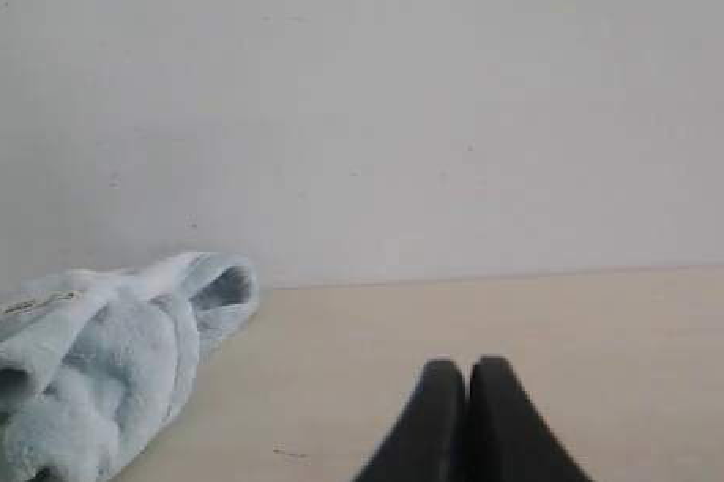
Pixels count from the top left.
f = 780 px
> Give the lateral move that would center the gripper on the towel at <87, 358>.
Looks like 0.215 m to the left.
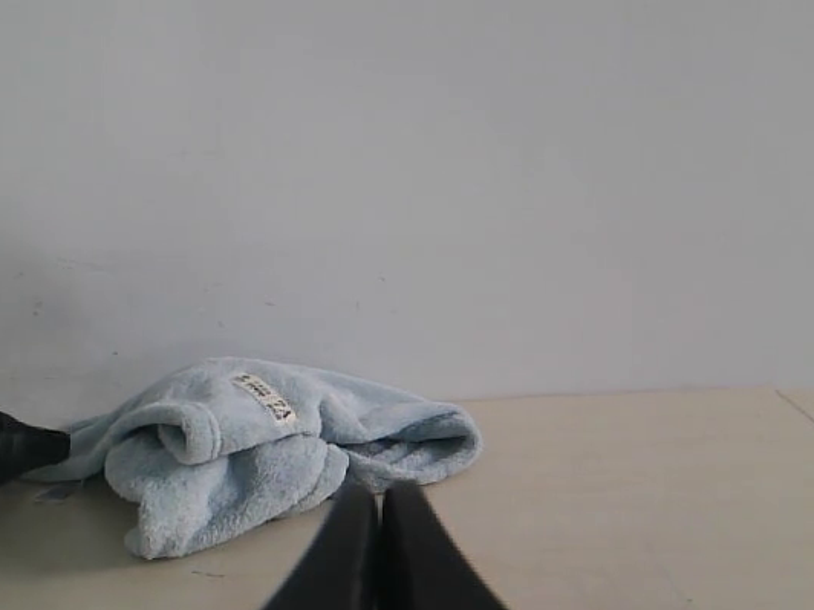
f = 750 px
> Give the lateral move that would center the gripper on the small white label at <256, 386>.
Looks like 0.085 m to the left.
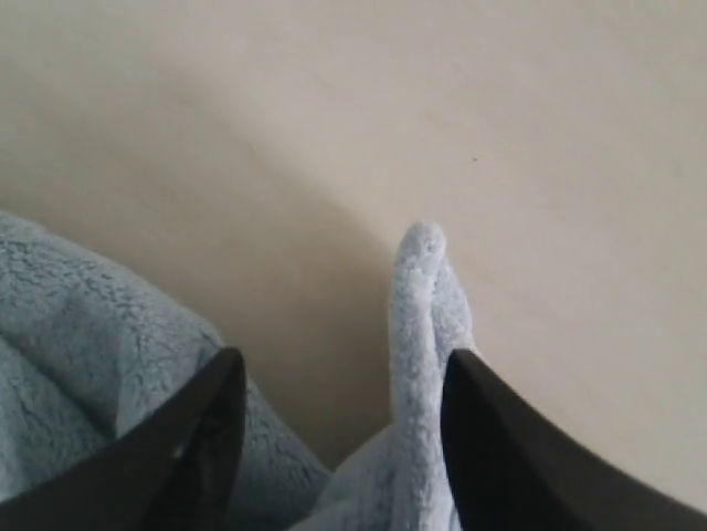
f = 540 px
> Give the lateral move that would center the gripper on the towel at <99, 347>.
Looks like 0.071 m to the left.
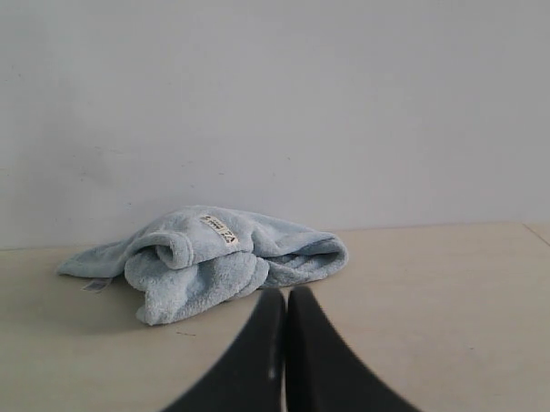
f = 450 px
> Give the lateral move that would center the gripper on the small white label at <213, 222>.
Looks like 0.084 m to the left.
